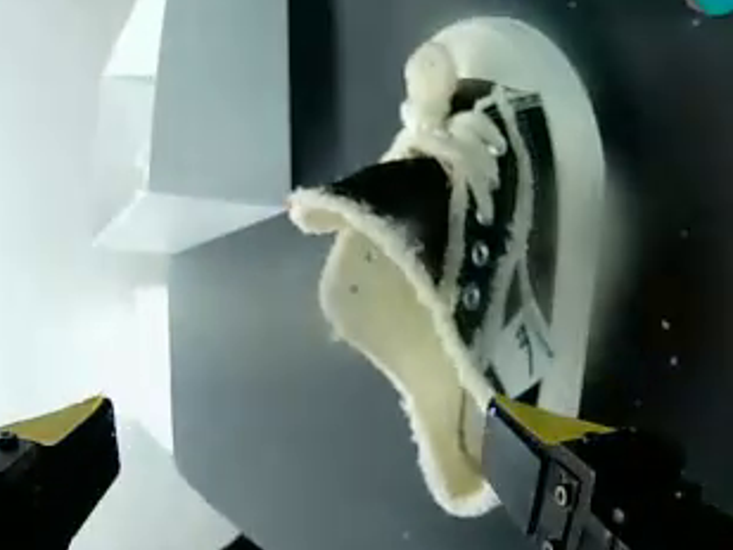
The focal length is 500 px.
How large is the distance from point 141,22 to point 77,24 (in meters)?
1.227

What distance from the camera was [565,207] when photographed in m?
0.218

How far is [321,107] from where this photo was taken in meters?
0.436

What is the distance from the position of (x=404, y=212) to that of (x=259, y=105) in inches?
12.99

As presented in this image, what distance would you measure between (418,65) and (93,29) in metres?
1.745

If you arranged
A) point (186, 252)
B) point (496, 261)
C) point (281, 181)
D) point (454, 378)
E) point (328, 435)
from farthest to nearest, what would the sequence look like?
point (186, 252), point (281, 181), point (328, 435), point (454, 378), point (496, 261)

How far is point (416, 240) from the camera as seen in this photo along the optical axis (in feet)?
0.582

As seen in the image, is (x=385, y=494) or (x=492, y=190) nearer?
(x=492, y=190)

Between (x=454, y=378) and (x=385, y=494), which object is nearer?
(x=454, y=378)

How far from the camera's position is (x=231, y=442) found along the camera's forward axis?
574 millimetres

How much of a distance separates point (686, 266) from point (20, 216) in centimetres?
165.8

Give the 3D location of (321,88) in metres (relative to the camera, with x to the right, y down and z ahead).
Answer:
(-0.039, -0.170, 0.436)

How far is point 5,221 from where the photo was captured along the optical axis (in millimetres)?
1265

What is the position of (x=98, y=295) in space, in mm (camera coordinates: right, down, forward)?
(-859, 79, 1454)

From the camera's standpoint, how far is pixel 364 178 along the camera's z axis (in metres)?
0.192

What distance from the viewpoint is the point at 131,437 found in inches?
58.66

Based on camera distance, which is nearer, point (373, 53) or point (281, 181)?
point (373, 53)

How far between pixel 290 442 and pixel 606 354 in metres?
0.325

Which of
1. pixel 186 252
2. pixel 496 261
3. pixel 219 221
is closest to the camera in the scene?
pixel 496 261

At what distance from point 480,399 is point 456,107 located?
0.433ft

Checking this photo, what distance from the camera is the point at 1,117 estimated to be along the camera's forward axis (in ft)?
4.089

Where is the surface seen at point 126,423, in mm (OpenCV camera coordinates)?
(-779, 512, 1484)

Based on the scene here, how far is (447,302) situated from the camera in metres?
0.180
